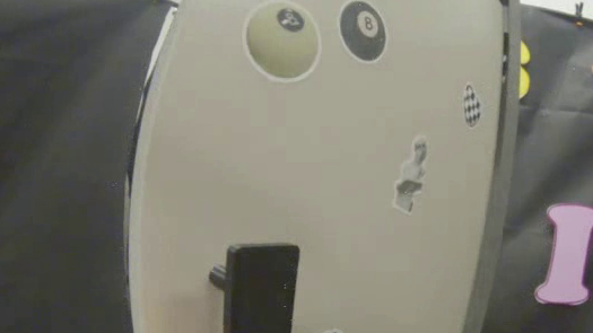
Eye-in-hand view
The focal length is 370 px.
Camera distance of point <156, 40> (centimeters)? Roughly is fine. 129cm
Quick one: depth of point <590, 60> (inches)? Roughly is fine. 30in
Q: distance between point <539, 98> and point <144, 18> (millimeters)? 1362mm
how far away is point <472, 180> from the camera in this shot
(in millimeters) 343mm
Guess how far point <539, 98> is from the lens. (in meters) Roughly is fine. 0.83m
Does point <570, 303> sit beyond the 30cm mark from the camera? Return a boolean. True
